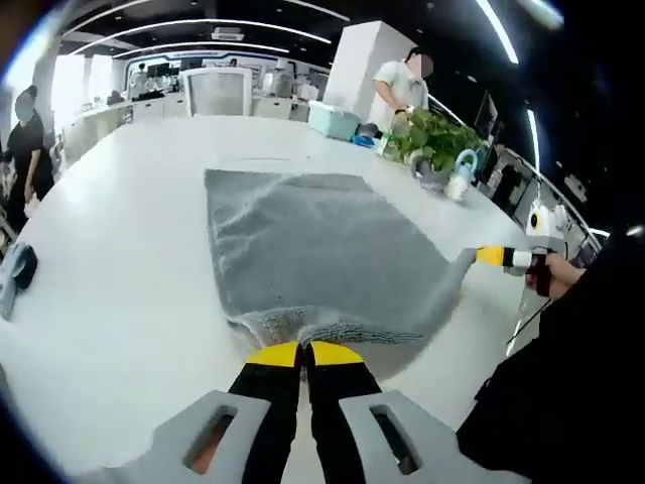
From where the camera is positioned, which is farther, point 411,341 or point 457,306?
point 457,306

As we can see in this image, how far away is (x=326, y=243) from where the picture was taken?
26.3 cm

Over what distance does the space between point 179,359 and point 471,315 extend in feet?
1.164

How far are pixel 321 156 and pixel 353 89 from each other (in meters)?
3.002

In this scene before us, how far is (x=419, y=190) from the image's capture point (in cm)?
59.6

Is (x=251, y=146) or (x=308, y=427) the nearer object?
(x=308, y=427)

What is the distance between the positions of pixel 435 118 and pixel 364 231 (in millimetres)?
673

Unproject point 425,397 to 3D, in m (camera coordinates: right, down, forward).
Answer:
(0.107, 0.143, 0.142)

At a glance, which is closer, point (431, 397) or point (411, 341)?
point (431, 397)

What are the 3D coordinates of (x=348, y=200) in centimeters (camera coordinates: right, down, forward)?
(6.4, -8.1, 37.4)

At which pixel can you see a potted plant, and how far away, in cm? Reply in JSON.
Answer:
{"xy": [438, 146], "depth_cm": 62.0}

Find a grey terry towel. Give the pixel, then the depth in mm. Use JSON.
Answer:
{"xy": [311, 253], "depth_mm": 243}

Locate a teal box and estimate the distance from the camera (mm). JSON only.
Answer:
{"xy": [333, 118], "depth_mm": 752}

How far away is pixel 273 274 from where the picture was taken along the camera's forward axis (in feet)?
0.673

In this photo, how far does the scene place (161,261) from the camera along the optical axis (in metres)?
0.184

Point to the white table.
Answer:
(111, 303)

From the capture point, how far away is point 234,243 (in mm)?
218

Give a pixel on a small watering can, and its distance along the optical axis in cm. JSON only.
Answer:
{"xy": [462, 173], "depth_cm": 61.5}

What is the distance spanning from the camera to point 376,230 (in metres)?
0.321

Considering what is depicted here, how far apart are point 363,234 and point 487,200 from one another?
1.450 m

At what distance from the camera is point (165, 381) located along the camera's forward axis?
10.6 centimetres

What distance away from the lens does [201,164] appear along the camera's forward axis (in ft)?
1.192
